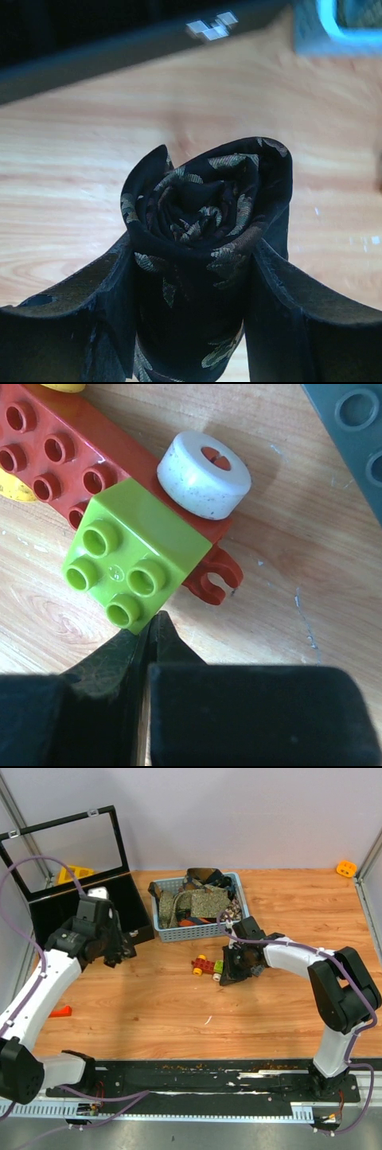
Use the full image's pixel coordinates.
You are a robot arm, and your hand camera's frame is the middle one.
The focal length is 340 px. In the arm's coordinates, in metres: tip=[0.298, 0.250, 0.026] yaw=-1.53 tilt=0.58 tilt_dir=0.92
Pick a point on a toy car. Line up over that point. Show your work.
Toy car: at (139, 555)
Going straight down, the gripper lands at: (163, 601)
Offset right in the picture ≈ 0.019 m (measured in the arm's xy plane; from this camera angle, the point appears left of the landing spot)
Offset up in the picture ≈ 0.050 m
Picture right, in the arm's axes = (cos(yaw), sin(yaw)) = (cos(-1.53), sin(-1.53)) = (0.041, -0.999)
Picture up, in the arm's axes = (-sin(yaw), cos(yaw)) = (0.999, 0.041)
Move = offset right × picture right + offset up × picture up = 0.019 × (0.041, -0.999) + 0.050 × (0.999, 0.041) = (0.051, -0.017) m
New position = tip + move = (0.298, 0.250) + (0.051, -0.017) = (0.349, 0.233) m
Length of the move = √(0.051² + (-0.017)²) = 0.054 m
Lined up already (within 0.02 m)? 0.054 ≥ 0.02, so no
